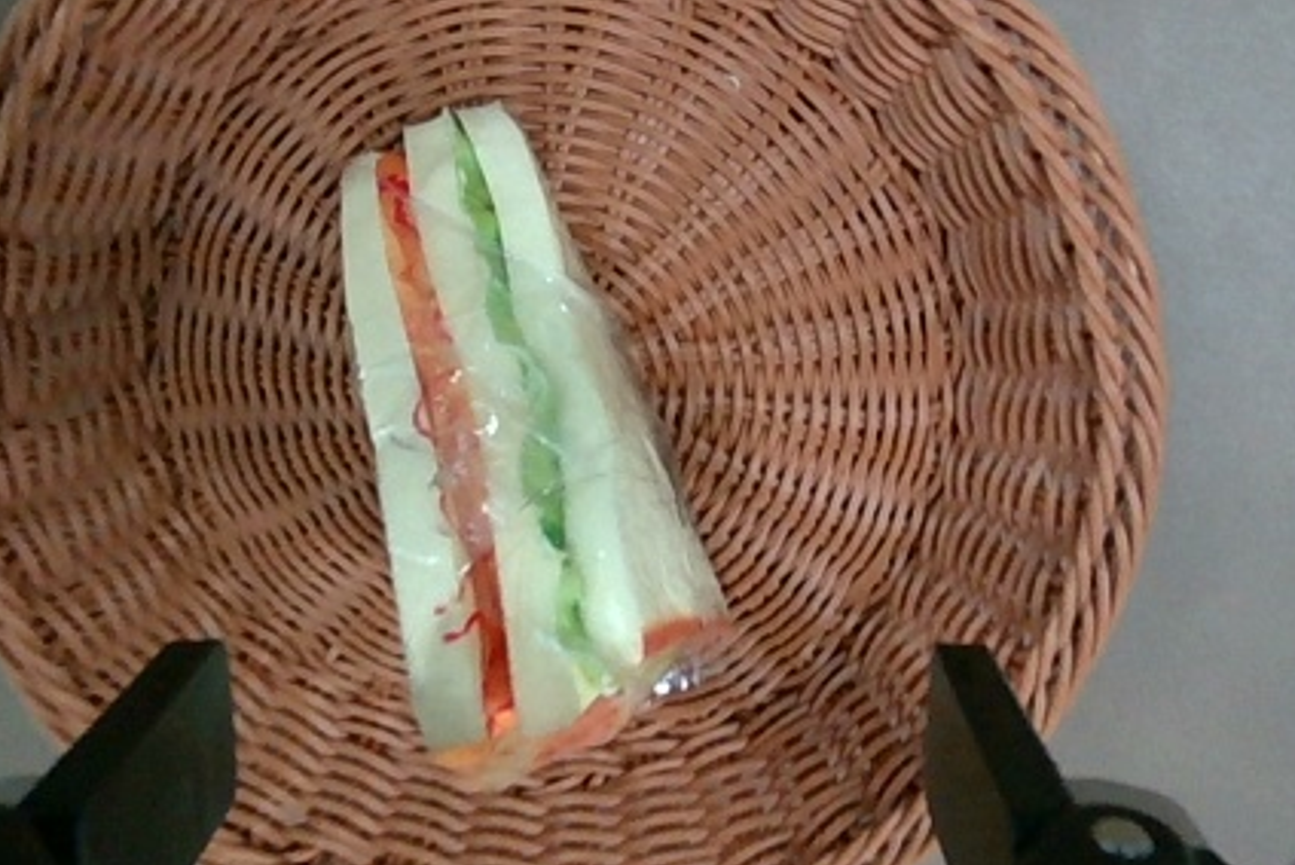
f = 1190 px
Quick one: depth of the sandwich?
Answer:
24.0cm
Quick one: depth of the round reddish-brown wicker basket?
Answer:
29.4cm
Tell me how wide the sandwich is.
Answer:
6.0cm
